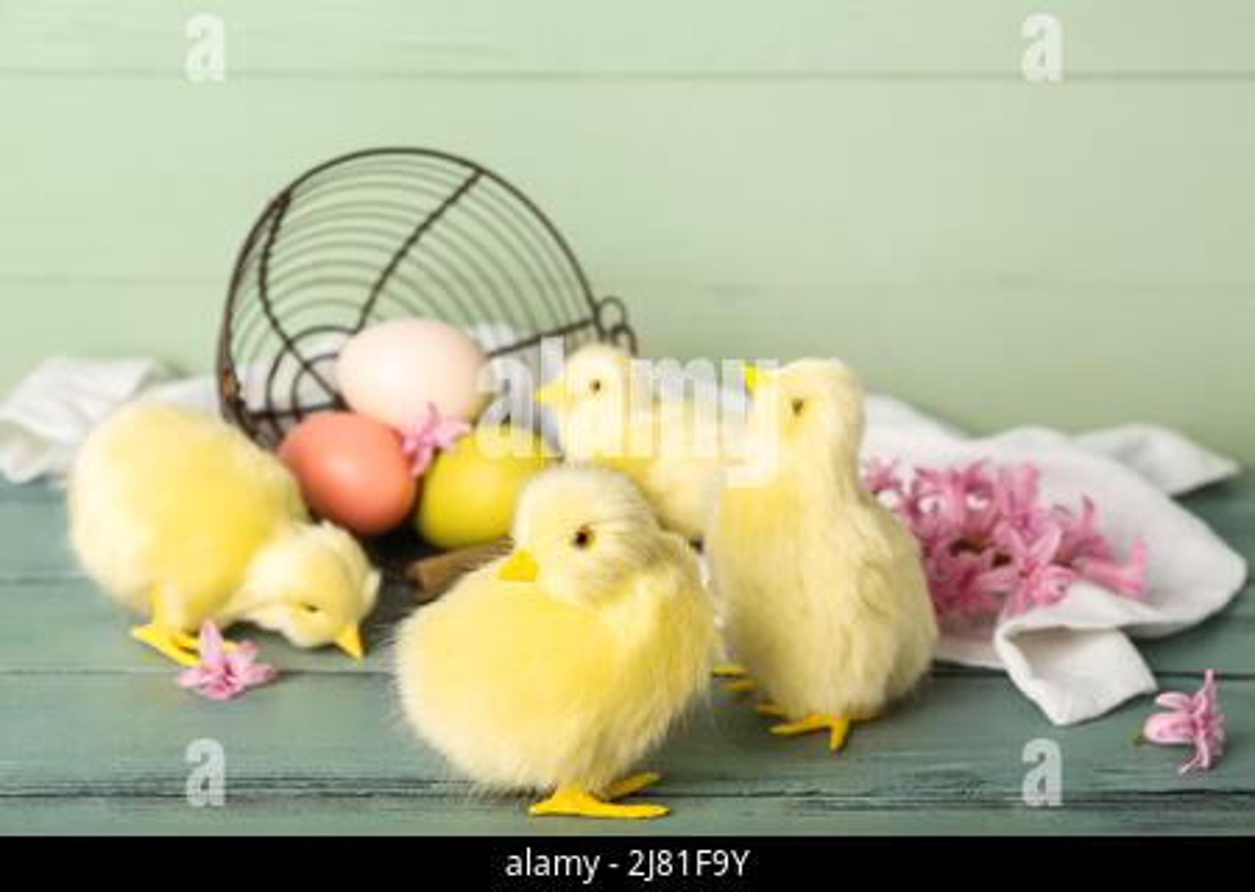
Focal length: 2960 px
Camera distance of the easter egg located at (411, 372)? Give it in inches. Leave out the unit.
43.1

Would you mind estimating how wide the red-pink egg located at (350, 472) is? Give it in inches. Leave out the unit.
1.6

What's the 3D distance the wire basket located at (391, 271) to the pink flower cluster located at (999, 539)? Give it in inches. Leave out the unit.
12.7

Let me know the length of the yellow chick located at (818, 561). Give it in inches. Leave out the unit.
4.7

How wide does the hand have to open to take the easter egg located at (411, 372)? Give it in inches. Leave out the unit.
1.6

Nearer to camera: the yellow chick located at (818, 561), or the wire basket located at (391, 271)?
yellow chick

